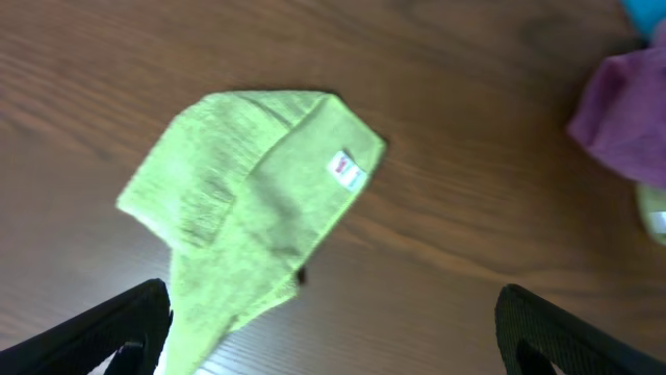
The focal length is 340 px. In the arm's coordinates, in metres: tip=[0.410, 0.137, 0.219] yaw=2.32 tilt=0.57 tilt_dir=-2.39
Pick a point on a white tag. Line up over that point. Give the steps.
White tag: at (343, 168)
Going straight down, the gripper lands at: (331, 255)
Offset right in the image ≈ 0.012 m
Offset up in the image ≈ 0.083 m
Image right, in the arm's axes = (cos(yaw), sin(yaw)) = (cos(2.32), sin(2.32)) = (-0.681, 0.732)
Image up, in the arm's axes = (-sin(yaw), cos(yaw)) = (-0.732, -0.681)
Move = offset right × image right + offset up × image up = 0.012 × (-0.681, 0.732) + 0.083 × (-0.732, -0.681) = (-0.069, -0.048) m
Target = tip + move = (0.410, 0.137) + (-0.069, -0.048) = (0.341, 0.089) m
Distance to move = √((-0.069)² + (-0.048)²) = 0.084 m
Lined up before the move (within 0.02 m)? 0.084 ≥ 0.02, so no
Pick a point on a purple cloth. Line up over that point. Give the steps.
Purple cloth: at (618, 123)
Going straight down, the gripper lands at: (331, 255)
Offset right in the image ≈ 0.261 m
Offset up in the image ≈ 0.121 m
Image right, in the arm's axes = (cos(yaw), sin(yaw)) = (cos(2.32), sin(2.32)) = (-0.681, 0.732)
Image up, in the arm's axes = (-sin(yaw), cos(yaw)) = (-0.732, -0.681)
Move = offset right × image right + offset up × image up = 0.261 × (-0.681, 0.732) + 0.121 × (-0.732, -0.681) = (-0.266, 0.109) m
Target = tip + move = (0.410, 0.137) + (-0.266, 0.109) = (0.144, 0.246) m
Distance to move = √((-0.266)² + 0.109²) = 0.287 m
Lined up before the move (within 0.02 m)? 0.287 ≥ 0.02, so no
